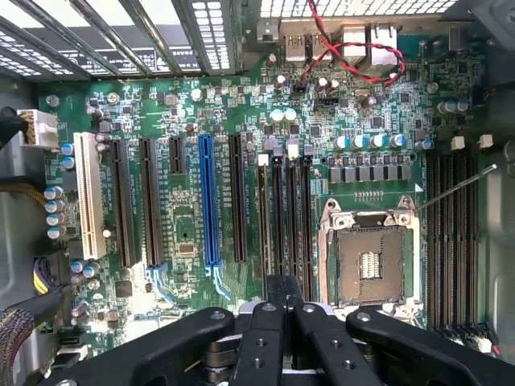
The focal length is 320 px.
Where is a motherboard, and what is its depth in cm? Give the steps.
Location: (204, 185)
Edges: (50, 212), (426, 180)
Apparent size = sqrt((426 - 50)^2 + (212 - 180)^2) = 377 px
Actual size ≈ 27.3 cm
Distance from the camera = focal length * actual size / apparent size = 320 * 27.3 / 377 = 23.2 cm
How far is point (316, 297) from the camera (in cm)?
23.5
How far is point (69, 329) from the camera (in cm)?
23.1
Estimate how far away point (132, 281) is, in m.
0.23
